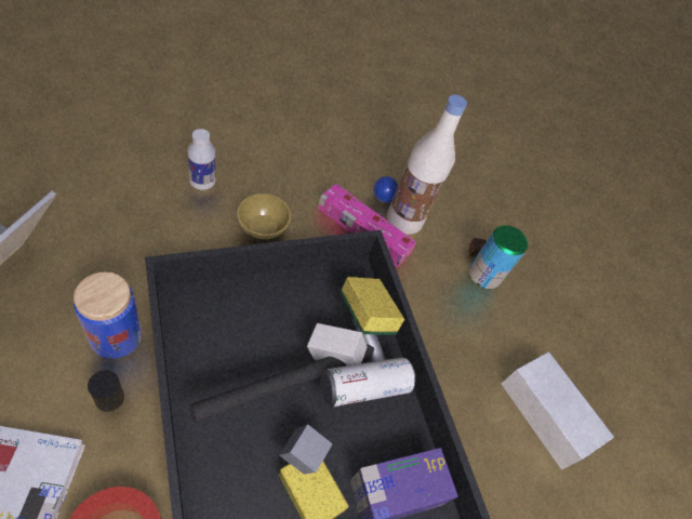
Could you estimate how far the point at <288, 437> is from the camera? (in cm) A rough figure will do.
82 centimeters

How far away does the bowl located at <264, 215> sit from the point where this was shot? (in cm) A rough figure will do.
104 centimeters

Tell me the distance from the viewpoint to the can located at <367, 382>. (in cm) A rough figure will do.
78 centimeters

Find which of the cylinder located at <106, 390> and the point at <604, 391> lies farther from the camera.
the point at <604, 391>

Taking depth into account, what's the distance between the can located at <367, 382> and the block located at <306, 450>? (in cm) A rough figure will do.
12 centimeters

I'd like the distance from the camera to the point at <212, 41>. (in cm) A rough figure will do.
131 centimeters

